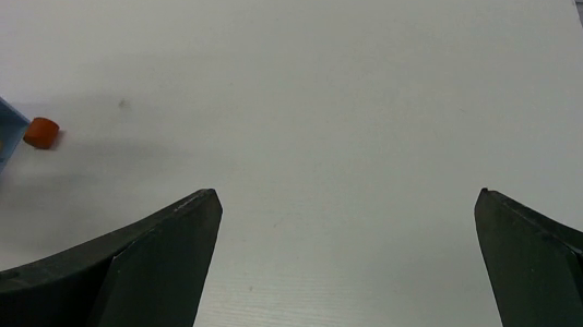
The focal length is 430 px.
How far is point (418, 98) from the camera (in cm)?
54.1
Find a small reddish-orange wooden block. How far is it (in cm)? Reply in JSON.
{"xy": [40, 134], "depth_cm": 51.2}
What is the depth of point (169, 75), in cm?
57.7
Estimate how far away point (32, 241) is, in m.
0.461
